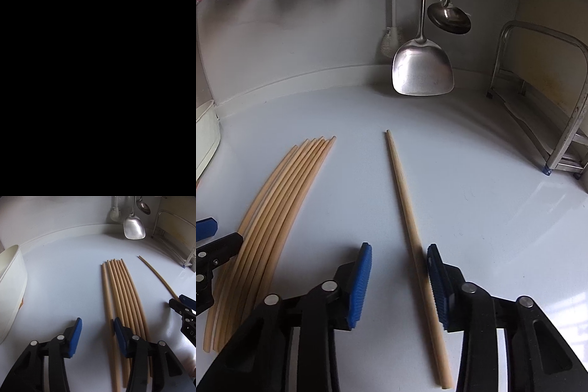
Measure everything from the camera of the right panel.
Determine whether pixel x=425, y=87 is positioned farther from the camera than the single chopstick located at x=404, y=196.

yes

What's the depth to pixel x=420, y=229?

Close to 5.4 inches.

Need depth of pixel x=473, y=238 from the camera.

The depth is 5.2 inches.

